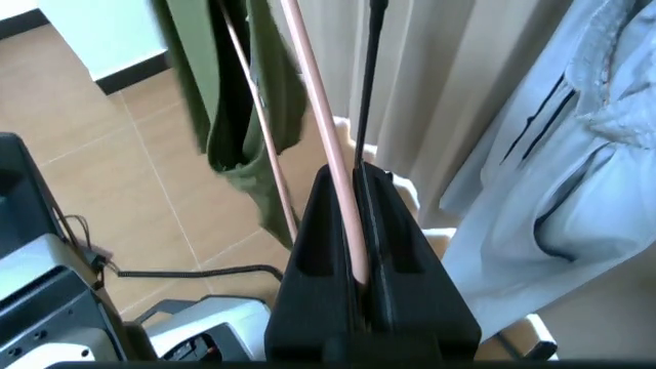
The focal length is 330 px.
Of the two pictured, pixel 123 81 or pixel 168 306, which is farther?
pixel 123 81

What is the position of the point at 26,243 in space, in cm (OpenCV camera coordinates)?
(-35.3, 7.1, 38.2)

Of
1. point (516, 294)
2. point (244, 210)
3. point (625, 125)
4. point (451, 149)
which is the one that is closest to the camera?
point (625, 125)

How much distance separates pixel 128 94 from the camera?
161.4cm

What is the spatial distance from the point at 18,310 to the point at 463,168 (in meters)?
0.811

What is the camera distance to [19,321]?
0.352 m

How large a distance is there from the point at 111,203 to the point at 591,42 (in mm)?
1524

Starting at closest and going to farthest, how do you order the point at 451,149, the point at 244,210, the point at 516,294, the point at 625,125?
the point at 625,125
the point at 516,294
the point at 451,149
the point at 244,210

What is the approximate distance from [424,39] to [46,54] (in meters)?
2.077

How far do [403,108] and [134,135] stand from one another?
1202mm

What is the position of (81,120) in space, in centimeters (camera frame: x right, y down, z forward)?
(-116.6, -30.2, 155.2)

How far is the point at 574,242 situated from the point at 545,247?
37 mm

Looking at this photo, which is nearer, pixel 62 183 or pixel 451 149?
pixel 451 149

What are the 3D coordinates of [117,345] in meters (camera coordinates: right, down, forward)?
(-0.224, 0.174, 0.349)

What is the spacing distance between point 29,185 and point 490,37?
70.9 cm

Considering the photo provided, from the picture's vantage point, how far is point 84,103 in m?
1.604

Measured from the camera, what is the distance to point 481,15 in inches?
22.00

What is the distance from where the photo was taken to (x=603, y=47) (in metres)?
0.334

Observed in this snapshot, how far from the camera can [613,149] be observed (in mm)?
247

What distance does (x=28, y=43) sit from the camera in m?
1.843

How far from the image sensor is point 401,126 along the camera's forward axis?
3.577 feet

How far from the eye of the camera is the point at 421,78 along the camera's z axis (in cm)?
85.1

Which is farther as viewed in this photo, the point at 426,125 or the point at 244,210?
the point at 244,210
